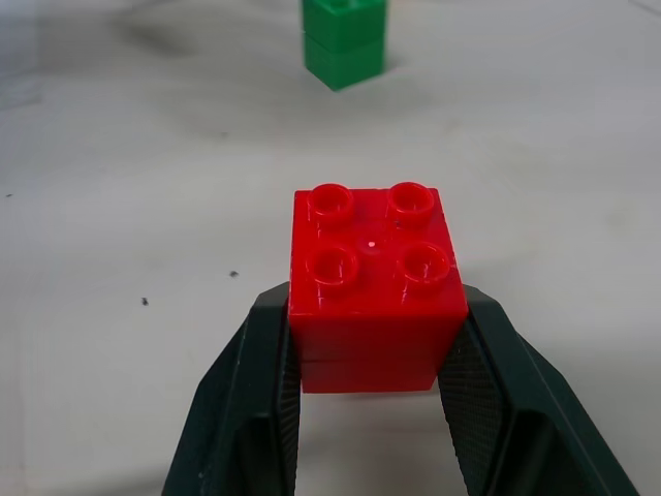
- Checking: how far is the red cube at 374,290 from my camera right now?
A. 14.8 cm
B. 7.2 cm
C. 3.5 cm
- B
- Depth-wise, the point at 414,230 or the point at 317,30: which comes first?
A. the point at 414,230
B. the point at 317,30
- A
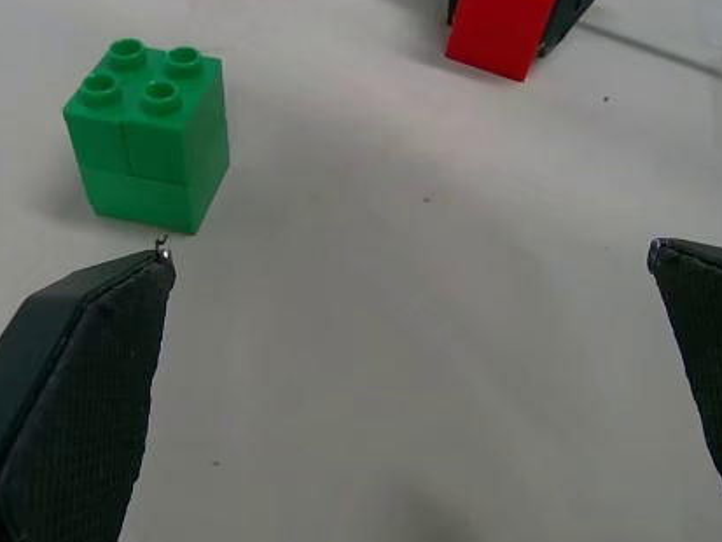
- Checking: how far is the green cube at 149,135 from my camera right now?
A. 24.9 cm
B. 16.0 cm
- B
- Depth-wise, the point at 378,488 or the point at 446,333: which comes first?
A. the point at 378,488
B. the point at 446,333
- A
